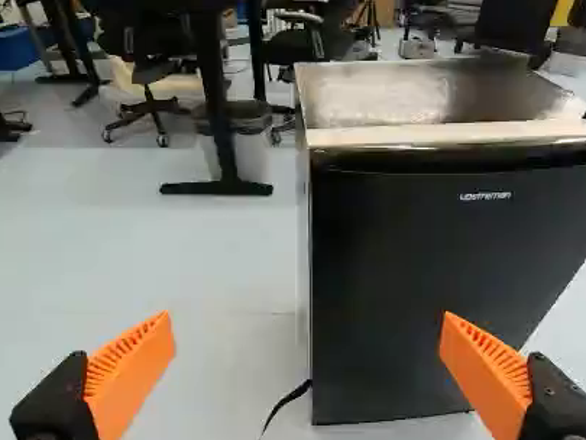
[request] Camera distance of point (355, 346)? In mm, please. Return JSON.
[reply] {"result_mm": 660}
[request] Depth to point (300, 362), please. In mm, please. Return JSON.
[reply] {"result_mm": 1010}
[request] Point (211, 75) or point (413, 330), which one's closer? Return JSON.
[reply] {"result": "point (413, 330)"}
